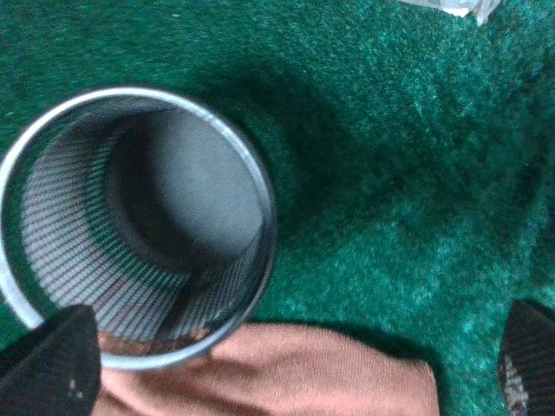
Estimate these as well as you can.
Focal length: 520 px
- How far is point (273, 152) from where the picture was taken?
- approx. 0.249 m
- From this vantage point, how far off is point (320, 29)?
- approx. 0.244 m
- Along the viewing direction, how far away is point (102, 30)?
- approx. 0.257 m
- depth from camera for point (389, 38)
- approx. 0.243 m
